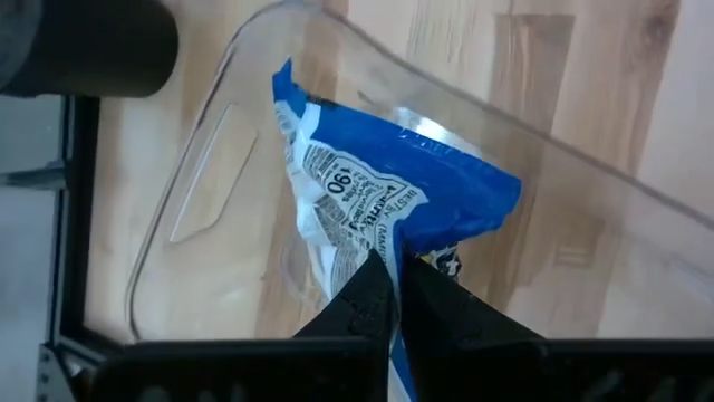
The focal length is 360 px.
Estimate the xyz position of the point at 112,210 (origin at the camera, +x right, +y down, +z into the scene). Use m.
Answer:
(-0.229, 0.006, 0.330)

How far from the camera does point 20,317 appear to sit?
365 mm

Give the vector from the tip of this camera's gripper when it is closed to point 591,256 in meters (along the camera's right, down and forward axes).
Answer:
(0.119, 0.010, 0.090)

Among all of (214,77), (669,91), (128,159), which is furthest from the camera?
(128,159)

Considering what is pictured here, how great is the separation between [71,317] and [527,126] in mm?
414

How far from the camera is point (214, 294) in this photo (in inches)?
11.43

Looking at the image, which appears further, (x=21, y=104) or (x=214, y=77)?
(x=21, y=104)

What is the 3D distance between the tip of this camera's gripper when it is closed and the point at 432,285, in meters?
0.030

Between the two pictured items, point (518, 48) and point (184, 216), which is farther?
point (184, 216)

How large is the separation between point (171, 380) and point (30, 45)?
0.866 feet

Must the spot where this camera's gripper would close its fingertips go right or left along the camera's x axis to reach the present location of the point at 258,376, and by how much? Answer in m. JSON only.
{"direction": "left", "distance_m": 0.020}

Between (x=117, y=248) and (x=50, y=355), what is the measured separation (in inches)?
4.47

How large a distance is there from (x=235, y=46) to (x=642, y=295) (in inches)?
12.35

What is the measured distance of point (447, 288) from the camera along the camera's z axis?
7.8cm

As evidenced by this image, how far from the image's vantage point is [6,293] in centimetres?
37.3

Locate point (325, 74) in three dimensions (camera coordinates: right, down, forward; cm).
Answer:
(-2.5, -9.1, 25.4)

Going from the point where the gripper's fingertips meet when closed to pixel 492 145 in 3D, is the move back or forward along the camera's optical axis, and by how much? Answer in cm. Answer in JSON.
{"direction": "forward", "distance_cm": 10.7}

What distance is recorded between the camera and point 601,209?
19.7cm

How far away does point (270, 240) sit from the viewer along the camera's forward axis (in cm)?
27.2

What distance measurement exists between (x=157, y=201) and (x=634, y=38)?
1.159 ft

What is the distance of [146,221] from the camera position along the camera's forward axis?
31.5 cm

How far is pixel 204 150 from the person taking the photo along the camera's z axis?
29.2 cm

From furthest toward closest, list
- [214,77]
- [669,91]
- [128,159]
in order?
[128,159], [214,77], [669,91]

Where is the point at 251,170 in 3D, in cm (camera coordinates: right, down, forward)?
(-8.3, -2.6, 27.7)

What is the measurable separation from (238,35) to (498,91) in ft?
0.652

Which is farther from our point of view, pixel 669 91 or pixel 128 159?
pixel 128 159

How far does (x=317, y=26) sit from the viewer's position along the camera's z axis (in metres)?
0.255
